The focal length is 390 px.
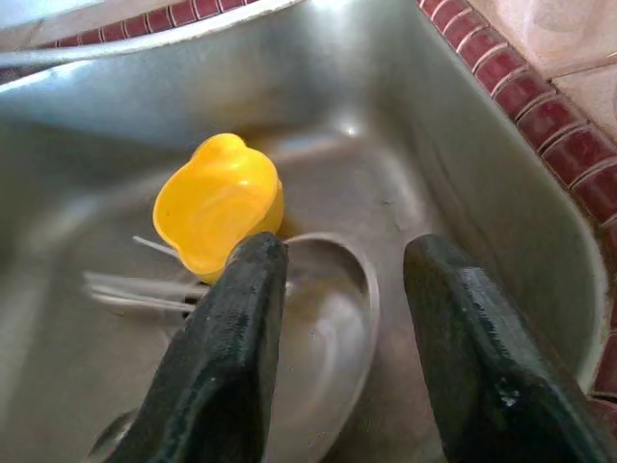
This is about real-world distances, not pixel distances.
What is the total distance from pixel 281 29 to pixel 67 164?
0.22 metres

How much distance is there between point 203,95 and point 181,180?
0.233ft

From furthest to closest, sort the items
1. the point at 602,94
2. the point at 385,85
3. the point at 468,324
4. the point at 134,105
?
the point at 134,105 > the point at 385,85 > the point at 602,94 > the point at 468,324

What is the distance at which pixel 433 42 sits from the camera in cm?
20.0

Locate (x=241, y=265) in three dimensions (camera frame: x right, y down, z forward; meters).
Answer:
(-0.013, 0.008, 0.076)

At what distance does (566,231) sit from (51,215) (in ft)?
1.32

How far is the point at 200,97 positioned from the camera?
31.1 centimetres

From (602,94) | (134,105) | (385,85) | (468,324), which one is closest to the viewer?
(468,324)

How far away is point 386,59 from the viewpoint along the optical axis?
0.26 m

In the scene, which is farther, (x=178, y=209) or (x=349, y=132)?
(x=349, y=132)

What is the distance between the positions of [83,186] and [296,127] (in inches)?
8.11

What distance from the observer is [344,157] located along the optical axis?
1.106 ft

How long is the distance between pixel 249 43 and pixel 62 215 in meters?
0.24

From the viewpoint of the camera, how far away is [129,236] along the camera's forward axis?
0.35m

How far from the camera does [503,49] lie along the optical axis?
179mm

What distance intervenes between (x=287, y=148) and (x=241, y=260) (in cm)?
28.5

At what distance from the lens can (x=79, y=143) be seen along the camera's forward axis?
0.33 metres

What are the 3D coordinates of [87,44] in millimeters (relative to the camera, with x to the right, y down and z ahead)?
(-160, -133, 282)

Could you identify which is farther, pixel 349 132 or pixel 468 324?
pixel 349 132

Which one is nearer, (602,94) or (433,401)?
(433,401)

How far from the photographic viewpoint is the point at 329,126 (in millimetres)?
341

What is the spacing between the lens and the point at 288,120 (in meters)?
0.34

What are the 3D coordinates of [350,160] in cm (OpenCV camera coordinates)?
(3.8, -5.7, 33.3)
